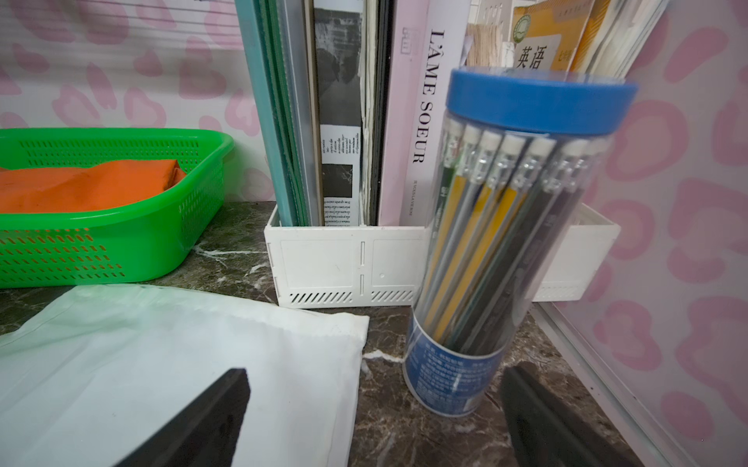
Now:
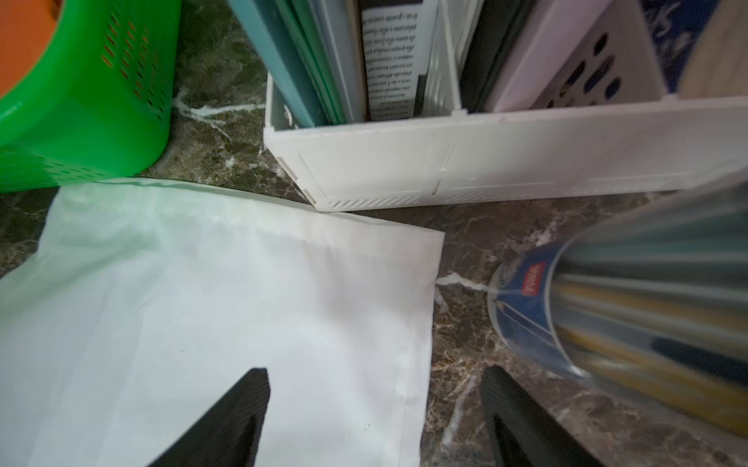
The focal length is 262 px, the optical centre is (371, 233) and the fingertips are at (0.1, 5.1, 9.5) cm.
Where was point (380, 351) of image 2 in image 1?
[312, 410]
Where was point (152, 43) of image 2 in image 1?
[200, 213]
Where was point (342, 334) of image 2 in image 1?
[283, 396]
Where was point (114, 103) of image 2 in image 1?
[168, 229]
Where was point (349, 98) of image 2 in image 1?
[311, 218]
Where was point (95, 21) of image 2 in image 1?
[188, 190]
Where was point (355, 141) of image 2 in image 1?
[311, 235]
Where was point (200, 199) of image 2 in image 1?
[191, 295]
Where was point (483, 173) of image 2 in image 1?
[387, 272]
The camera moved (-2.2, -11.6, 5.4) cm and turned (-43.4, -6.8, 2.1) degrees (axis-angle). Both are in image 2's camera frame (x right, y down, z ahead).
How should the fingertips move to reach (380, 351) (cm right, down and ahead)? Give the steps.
In image 1: (312, 410)
Lens distortion: small
Corrected for the turn = (312, 410) rotated by (43.4, 6.8, -2.1) degrees = (354, 190)
Disparity in y = 190 - 351 = -161 px
Pixels from centre = 190 - 233 = -43 px
Depth = (focal length * move down - pixels from centre * move ahead) / disparity = (262 * (-11.6) - (-43) * 5.4) / (-161) = (-3039.2 - (-232.2)) / (-161) = -2807 / (-161) = 17.4 cm
Right of the camera ≈ 0.6 cm
Down from the camera ≈ 7.3 cm
From the fingertips = (right, down, depth) - fingertips = (0.6, 7.3, 17.4) - (0.1, 5.1, 9.5) = (0.5, 2.2, 7.9) cm
Between the fingers? no
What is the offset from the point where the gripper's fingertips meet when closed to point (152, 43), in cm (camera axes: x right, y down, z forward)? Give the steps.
In image 1: (200, 213)
Lens distortion: small, but non-square pixels can throw off triangulation
Depth by eye ≈ 19.7 cm
Right of the camera ≈ -16.6 cm
Down from the camera ≈ -13.4 cm
From the fingertips = (right, down, depth) - fingertips = (-16.6, -13.4, 19.7) - (0.1, 5.1, 9.5) = (-16.7, -18.5, 10.2) cm
Between the fingers? no
